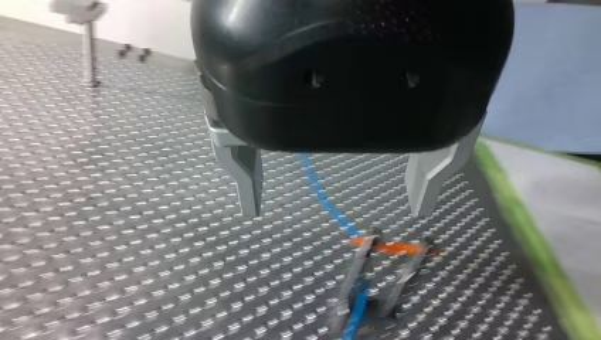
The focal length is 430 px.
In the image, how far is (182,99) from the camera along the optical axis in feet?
1.932

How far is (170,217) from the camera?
40.3 cm

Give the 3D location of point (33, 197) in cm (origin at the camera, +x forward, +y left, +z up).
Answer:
(37.8, 23.8, -1.2)

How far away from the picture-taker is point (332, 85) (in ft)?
0.283

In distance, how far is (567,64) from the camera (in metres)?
0.883

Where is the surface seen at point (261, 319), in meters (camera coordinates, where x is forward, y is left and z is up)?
(0.334, 0.034, -0.105)

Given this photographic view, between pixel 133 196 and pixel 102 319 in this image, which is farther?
pixel 133 196

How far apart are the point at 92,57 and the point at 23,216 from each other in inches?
10.45

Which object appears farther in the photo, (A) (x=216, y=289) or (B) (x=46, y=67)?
(B) (x=46, y=67)

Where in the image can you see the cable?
(322, 194)

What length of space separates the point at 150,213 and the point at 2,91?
266 mm

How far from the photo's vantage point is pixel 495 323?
0.393 metres

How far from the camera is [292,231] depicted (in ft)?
1.398

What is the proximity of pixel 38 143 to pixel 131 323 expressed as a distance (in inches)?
9.59

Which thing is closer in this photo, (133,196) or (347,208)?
(133,196)

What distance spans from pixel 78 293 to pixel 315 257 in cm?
19.7

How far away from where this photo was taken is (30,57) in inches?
22.76

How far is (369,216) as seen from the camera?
1.571 ft
